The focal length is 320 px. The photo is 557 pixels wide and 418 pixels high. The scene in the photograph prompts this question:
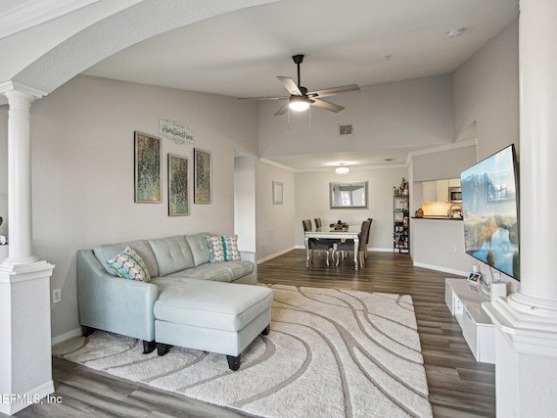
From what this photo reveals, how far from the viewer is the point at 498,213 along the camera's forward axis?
2.69 metres

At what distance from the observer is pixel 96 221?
3.31 m

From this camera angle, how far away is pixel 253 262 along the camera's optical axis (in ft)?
15.1

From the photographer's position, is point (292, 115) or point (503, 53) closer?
point (503, 53)

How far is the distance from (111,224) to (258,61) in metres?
2.58

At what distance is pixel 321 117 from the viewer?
6.55 m

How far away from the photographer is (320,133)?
21.5ft

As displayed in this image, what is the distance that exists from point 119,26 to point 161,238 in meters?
2.73

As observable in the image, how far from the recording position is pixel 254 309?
8.75 ft

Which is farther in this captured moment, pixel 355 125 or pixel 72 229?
pixel 355 125

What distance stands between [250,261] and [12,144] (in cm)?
310

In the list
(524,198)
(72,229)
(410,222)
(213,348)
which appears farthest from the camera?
(410,222)

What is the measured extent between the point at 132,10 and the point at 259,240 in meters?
5.67

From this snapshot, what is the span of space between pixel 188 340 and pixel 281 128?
5.12 metres

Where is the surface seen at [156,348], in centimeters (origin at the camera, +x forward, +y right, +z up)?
(278, -106, -121)

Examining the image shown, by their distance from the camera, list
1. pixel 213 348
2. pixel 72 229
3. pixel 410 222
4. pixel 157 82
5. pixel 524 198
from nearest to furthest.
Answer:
pixel 524 198
pixel 213 348
pixel 72 229
pixel 157 82
pixel 410 222

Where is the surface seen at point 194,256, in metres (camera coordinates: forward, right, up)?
(4.26, -1.12, -0.63)

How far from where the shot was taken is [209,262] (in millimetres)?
4450

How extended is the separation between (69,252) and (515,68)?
4686 millimetres

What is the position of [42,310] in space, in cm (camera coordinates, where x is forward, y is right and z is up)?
(215, -160, -69)

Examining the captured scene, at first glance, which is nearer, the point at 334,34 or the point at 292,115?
the point at 334,34

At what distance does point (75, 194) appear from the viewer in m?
3.11

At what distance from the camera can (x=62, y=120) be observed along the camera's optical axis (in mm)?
2988
